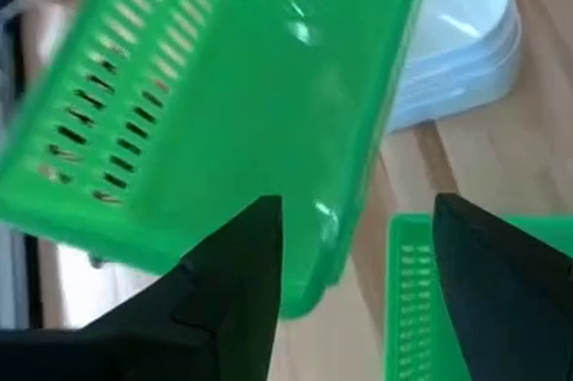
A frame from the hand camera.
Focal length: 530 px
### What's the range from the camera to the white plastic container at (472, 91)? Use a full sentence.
Measured from the camera, the white plastic container at (472, 91) is 0.311 m away.

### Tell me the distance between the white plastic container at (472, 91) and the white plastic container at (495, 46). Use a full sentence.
The Euclidean distance from the white plastic container at (472, 91) to the white plastic container at (495, 46) measures 0.059 m.

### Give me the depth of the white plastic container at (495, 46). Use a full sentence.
The white plastic container at (495, 46) has a depth from the camera of 0.255 m.

